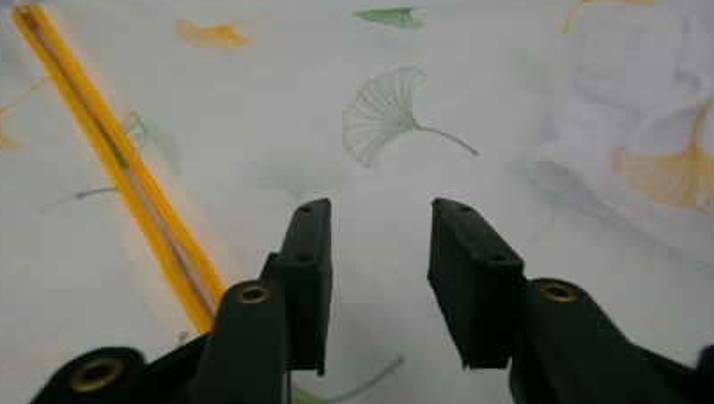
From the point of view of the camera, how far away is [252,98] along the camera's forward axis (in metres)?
0.20

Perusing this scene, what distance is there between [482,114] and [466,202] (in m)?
0.06

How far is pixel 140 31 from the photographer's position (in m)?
0.23

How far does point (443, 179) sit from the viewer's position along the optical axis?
186 millimetres

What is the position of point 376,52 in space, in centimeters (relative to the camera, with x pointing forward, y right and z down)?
(23.6, 1.2, -9.2)

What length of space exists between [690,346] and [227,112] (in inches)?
8.89

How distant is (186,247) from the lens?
15.1 centimetres

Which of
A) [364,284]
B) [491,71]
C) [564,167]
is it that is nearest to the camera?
[364,284]

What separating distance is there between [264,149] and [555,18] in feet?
0.80

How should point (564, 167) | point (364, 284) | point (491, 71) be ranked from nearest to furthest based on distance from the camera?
1. point (364, 284)
2. point (564, 167)
3. point (491, 71)

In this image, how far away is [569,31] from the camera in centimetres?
27.7

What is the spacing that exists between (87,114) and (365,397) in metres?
0.18

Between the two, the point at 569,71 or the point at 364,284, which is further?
the point at 569,71

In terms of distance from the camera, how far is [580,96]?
0.22m

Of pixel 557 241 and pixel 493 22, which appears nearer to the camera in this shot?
pixel 557 241

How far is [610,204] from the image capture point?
176 mm

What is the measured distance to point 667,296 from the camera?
165 millimetres

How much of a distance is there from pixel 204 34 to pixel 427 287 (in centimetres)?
19.6

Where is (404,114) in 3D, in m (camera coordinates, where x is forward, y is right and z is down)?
(0.208, 0.026, -0.047)

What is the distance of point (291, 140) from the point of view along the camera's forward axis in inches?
7.43

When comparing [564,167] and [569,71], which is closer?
[564,167]

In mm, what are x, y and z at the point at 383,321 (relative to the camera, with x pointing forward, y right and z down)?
(144, 10, 45)

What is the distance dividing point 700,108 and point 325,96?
6.85 inches
